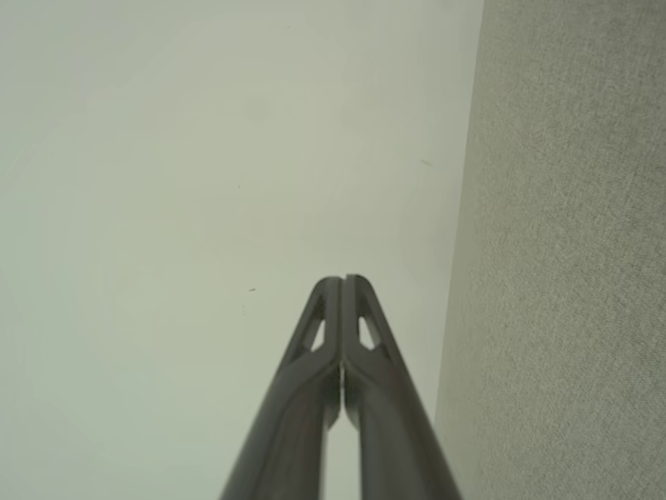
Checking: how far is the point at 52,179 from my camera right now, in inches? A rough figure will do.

approx. 23 inches

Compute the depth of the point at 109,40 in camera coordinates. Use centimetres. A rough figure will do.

approx. 53 centimetres

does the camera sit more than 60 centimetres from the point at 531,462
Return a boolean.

false

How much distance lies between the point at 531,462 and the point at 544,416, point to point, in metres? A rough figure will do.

approx. 0.04 metres

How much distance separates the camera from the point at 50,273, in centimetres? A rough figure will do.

approx. 61 centimetres

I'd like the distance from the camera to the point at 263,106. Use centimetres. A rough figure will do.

approx. 56 centimetres

